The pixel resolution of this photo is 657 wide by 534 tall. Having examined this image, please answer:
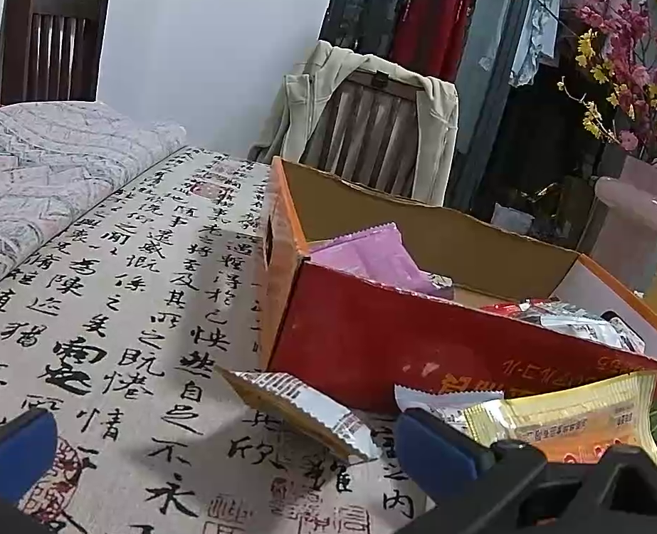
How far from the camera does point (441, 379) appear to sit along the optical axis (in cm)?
26.1

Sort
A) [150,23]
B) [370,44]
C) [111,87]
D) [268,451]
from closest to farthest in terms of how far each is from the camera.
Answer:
[268,451], [111,87], [150,23], [370,44]

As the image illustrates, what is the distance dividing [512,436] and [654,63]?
652 mm

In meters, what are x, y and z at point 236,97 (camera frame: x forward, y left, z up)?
(1.860, 0.320, 0.623)

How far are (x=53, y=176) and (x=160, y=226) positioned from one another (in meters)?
0.10

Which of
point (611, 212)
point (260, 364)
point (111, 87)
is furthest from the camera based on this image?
point (111, 87)

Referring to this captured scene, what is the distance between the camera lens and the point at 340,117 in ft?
4.78

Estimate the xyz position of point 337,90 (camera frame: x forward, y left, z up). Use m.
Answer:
(1.439, -0.038, 0.493)

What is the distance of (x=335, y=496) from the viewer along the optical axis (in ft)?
0.67

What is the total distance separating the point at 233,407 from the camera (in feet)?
0.77

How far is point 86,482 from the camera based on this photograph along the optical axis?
16.4 cm

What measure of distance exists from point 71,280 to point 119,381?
3.73 inches

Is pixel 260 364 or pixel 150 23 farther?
pixel 150 23

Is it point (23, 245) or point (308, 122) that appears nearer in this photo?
point (23, 245)

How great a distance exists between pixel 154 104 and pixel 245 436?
68.69 inches

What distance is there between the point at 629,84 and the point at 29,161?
71.8 cm

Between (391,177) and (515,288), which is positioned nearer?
(515,288)

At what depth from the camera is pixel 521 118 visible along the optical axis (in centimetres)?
311.1

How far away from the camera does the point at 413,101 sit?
1.45 meters

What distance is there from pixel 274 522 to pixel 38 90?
993mm

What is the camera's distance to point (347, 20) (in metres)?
1.94

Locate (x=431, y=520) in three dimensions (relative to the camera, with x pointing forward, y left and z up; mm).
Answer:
(73, -17, -38)

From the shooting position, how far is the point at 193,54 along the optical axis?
173.4 centimetres
